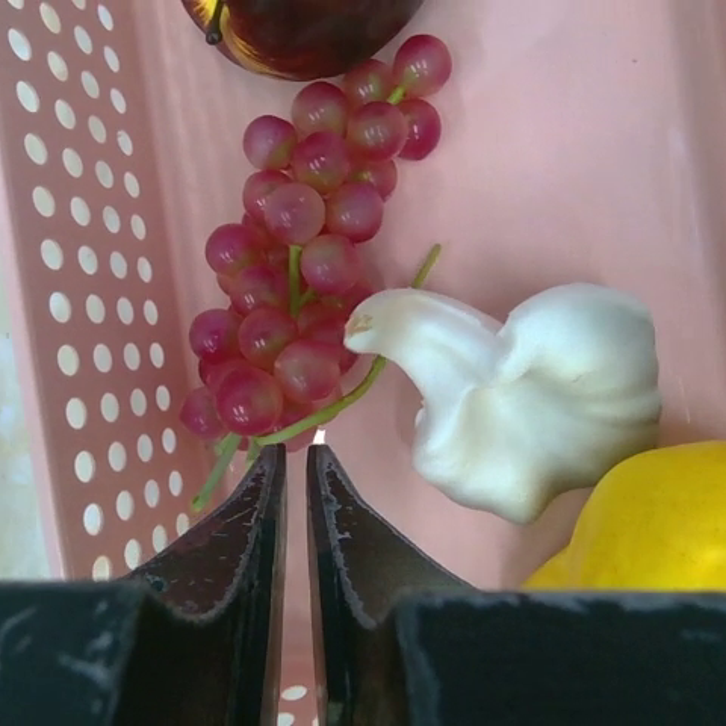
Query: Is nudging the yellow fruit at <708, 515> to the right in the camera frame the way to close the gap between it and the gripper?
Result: no
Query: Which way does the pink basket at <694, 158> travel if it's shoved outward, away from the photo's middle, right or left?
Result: right
